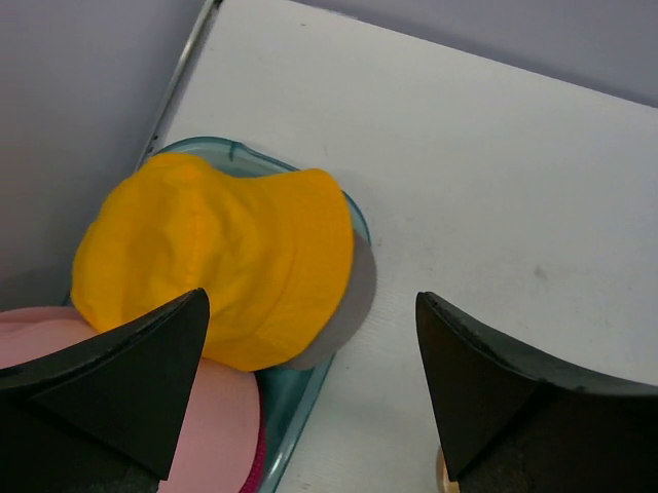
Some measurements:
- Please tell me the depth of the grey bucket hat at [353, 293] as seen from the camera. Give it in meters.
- Roughly 0.353 m from the viewpoint.
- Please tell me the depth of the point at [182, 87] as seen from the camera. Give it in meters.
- Roughly 0.516 m from the viewpoint.
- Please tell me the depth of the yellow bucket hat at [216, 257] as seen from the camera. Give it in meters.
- Roughly 0.275 m from the viewpoint.
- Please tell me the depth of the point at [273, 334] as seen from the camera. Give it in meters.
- Roughly 0.339 m from the viewpoint.
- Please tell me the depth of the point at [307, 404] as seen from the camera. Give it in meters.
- Roughly 0.369 m from the viewpoint.
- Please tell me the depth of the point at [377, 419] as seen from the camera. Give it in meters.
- Roughly 0.440 m from the viewpoint.
